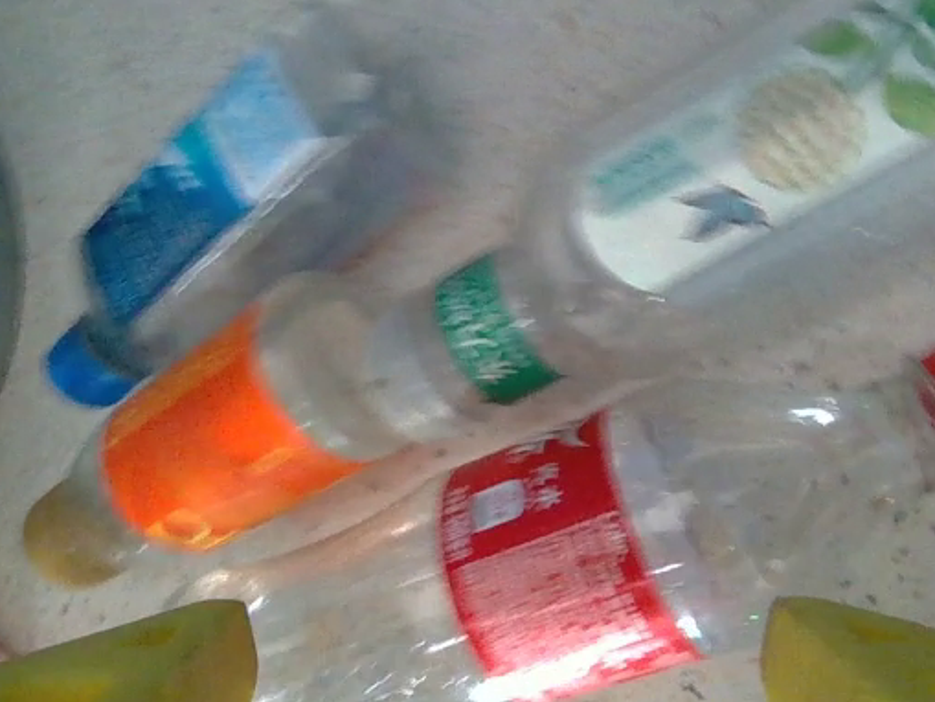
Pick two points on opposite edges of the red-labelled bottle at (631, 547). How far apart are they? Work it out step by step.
Physical span ~ 5.5 cm
Endpoints: (586, 420), (674, 666)
Span in the image = sqrt((674 - 586)**2 + (666 - 420)**2) = 261 px
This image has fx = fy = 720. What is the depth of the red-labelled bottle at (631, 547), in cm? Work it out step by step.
Distance from the camera = focal length * physical span / span in the image = 720 * 5.5 / 261 = 15.2 cm
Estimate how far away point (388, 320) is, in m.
0.18
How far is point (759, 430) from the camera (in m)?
0.19
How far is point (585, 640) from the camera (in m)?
0.15
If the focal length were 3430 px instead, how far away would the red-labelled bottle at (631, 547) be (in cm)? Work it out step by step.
Distance from the camera = focal length * physical span / span in the image = 3430 * 5.5 / 261 = 72.3 cm
